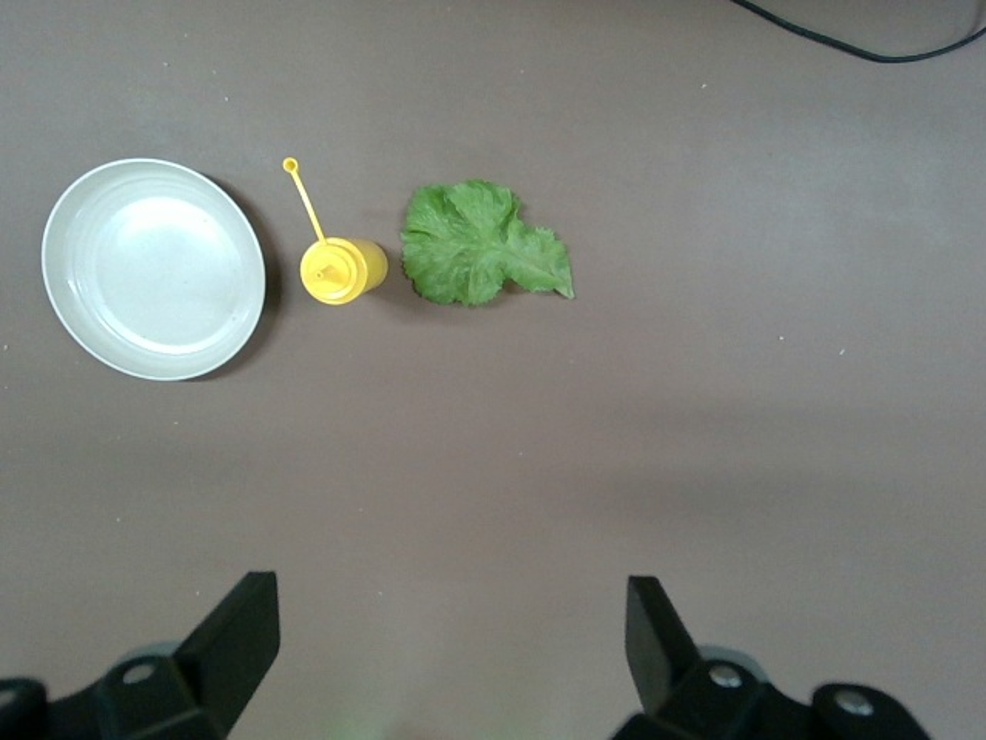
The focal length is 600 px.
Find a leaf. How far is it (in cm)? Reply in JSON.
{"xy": [467, 239], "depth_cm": 55.2}
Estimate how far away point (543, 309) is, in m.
0.577
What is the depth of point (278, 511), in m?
0.610
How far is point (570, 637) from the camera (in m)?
0.646
